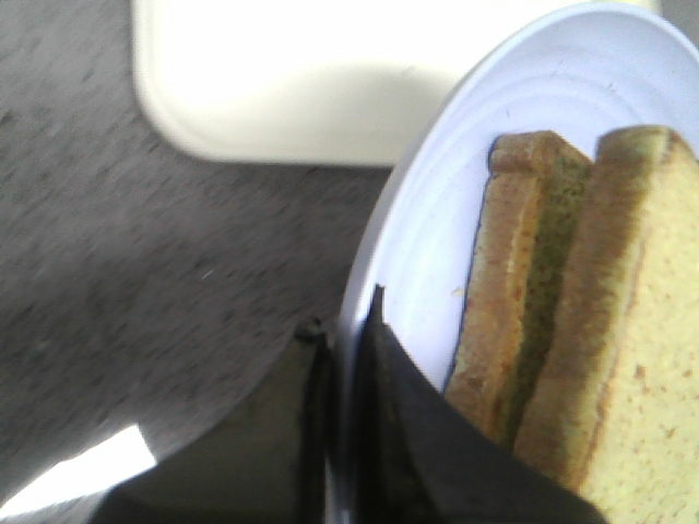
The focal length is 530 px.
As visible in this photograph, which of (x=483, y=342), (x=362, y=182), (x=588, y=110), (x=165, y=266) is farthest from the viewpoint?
(x=362, y=182)

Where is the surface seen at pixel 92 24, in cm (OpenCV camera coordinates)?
(-10.5, -8.7, 21.9)

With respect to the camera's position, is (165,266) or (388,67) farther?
(388,67)

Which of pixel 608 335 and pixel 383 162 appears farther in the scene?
pixel 383 162

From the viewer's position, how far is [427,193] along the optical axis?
0.551 feet

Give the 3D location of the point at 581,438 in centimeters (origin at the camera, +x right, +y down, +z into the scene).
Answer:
(6.5, 5.6, 15.2)

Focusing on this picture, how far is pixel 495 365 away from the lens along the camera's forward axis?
6.73 inches

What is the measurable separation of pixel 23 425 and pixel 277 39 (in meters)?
0.19

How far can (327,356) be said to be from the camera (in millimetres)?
114

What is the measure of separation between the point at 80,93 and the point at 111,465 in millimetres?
143

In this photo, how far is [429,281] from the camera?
175 mm

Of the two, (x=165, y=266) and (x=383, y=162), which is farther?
(x=383, y=162)

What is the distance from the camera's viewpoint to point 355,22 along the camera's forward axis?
28.8cm

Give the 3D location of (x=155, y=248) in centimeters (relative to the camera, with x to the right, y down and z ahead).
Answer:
(-7.9, 0.4, 21.9)

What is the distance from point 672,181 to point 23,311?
0.721 feet

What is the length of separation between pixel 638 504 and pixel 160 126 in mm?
215

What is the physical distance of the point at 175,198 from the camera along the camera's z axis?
0.740 feet

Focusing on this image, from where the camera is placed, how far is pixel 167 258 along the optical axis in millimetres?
220

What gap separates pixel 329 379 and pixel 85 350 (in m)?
0.13

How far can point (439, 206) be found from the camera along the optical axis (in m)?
0.17

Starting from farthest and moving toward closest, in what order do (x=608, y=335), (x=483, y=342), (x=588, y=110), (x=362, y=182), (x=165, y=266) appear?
(x=362, y=182) > (x=165, y=266) > (x=588, y=110) > (x=483, y=342) > (x=608, y=335)

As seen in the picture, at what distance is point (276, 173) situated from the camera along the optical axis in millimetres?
251

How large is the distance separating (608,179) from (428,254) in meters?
0.06
